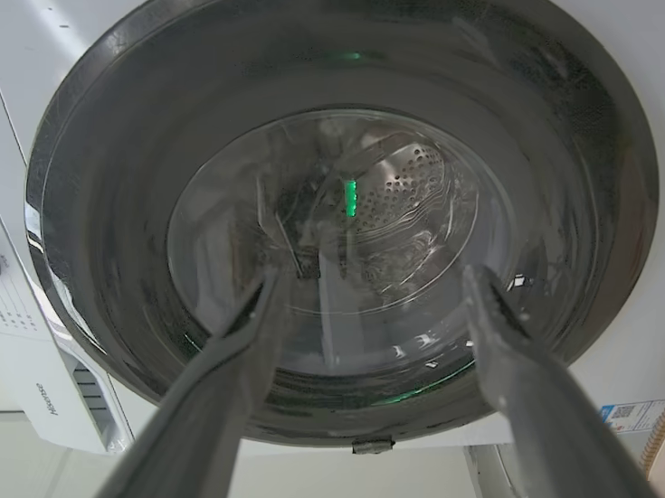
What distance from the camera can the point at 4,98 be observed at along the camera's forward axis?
33.9 centimetres

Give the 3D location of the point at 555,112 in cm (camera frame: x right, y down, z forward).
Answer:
(15.4, -9.5, 30.0)

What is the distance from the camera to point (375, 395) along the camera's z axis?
495 mm

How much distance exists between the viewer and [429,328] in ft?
1.58

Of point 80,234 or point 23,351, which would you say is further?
point 23,351

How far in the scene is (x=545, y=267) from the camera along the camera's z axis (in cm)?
37.6

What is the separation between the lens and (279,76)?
0.29 metres

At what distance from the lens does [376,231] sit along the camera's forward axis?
0.43 meters

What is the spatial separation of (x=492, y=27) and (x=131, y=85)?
223 millimetres

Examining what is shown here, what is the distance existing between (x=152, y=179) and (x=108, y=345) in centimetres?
17.1

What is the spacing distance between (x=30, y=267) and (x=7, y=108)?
0.15 meters

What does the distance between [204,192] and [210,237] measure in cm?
4.9

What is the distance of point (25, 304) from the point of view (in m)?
0.44

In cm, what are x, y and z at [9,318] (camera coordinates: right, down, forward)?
(-31.6, 6.8, 45.5)

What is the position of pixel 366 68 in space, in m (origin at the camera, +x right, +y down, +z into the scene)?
(0.022, -0.115, 0.284)

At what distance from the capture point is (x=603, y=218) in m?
0.34

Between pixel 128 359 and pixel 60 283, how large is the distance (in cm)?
9.3

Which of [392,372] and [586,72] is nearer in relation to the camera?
[586,72]

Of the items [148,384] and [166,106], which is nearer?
[166,106]

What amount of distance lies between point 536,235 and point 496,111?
0.12m

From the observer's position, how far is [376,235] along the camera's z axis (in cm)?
43.7
